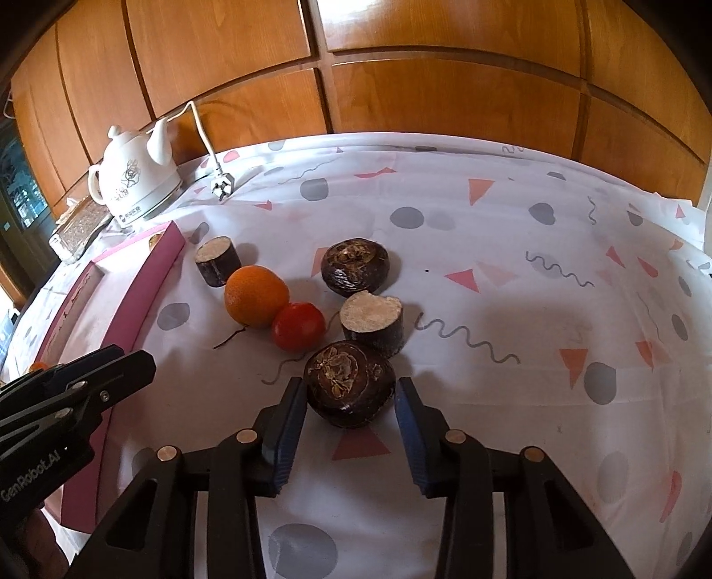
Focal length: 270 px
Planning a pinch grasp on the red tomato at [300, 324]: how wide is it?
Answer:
3.0 cm
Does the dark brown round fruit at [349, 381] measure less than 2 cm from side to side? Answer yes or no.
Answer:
no
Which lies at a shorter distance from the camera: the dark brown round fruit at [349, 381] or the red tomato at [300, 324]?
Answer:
the dark brown round fruit
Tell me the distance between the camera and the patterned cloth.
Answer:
16.2 cm
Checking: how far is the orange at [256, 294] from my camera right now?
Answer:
14.9 cm
